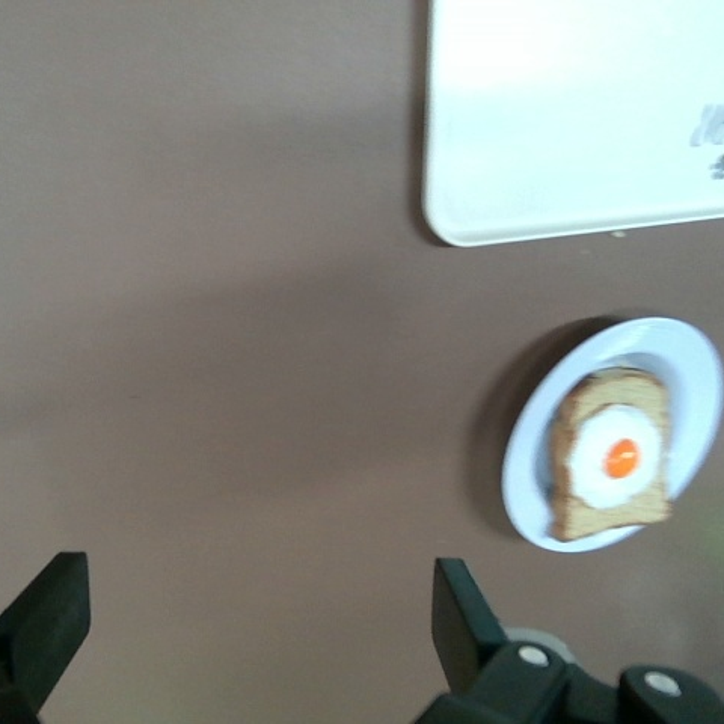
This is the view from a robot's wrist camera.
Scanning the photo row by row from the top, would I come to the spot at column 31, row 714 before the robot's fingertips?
no

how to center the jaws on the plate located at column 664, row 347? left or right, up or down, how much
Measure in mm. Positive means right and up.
(+305, +52)

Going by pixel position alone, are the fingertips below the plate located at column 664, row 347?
yes

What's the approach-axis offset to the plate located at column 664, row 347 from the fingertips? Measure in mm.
311

